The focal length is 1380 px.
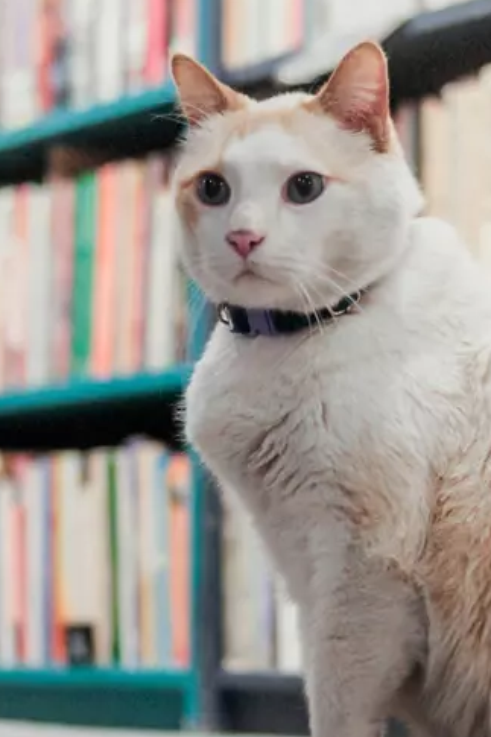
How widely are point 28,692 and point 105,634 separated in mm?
275

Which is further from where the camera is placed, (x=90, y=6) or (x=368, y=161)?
(x=90, y=6)

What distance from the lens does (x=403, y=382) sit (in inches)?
35.2

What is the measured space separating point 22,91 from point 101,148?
0.46ft

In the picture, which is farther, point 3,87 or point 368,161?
point 3,87

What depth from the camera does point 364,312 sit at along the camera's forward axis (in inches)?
36.9

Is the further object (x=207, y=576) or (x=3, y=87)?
(x=3, y=87)

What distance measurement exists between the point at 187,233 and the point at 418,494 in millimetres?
280

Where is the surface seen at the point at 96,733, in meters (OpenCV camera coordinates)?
(-0.19, 0.46, 1.74)

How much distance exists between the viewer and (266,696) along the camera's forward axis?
5.64 feet

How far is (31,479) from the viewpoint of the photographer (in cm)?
197

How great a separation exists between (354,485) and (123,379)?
975 mm

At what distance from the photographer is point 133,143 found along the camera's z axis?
6.65 ft

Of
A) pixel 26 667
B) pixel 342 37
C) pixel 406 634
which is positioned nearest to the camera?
pixel 406 634

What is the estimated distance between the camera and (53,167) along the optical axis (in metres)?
2.02

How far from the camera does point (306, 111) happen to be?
974 millimetres

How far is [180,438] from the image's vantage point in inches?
75.1

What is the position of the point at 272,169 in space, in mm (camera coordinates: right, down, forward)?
(19, -135, 941)

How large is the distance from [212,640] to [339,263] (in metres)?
0.88

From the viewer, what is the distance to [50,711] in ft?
6.59

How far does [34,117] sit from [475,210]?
2.60 feet

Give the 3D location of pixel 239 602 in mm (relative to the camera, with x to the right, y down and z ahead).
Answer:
(-8, 288, 1700)

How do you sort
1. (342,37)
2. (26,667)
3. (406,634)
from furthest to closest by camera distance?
(26,667), (342,37), (406,634)
